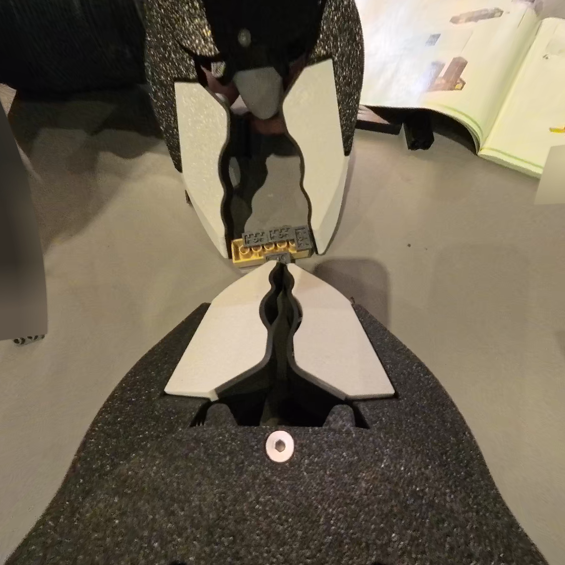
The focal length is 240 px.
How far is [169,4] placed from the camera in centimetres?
10.3

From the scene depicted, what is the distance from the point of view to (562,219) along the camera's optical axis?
0.160 meters

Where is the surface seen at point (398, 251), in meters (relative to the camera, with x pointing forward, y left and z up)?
(0.159, -0.078, 0.021)

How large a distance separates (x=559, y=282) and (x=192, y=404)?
215mm

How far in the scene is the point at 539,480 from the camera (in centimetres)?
11.7

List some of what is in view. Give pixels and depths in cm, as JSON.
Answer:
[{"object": "open instruction booklet", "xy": [458, 76], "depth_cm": 17.9}, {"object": "dark block", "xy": [418, 134], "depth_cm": 17.9}, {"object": "tan brick", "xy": [269, 249], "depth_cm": 15.1}]

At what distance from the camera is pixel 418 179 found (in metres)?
0.175

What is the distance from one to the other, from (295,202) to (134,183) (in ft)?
0.423

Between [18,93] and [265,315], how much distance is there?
1.117 ft

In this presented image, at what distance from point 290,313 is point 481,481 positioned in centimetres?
10.5

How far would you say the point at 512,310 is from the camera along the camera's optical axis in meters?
0.143

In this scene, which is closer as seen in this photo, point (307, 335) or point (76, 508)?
point (76, 508)

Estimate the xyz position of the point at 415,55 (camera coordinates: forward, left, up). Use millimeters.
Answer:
(201, -113, 193)

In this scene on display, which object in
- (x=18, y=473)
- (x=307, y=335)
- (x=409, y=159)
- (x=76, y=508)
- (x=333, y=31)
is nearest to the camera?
(x=76, y=508)

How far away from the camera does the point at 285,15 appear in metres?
0.101

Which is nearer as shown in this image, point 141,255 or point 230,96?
point 230,96

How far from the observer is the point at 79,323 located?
6.09 inches

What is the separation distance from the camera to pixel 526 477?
11.8 cm
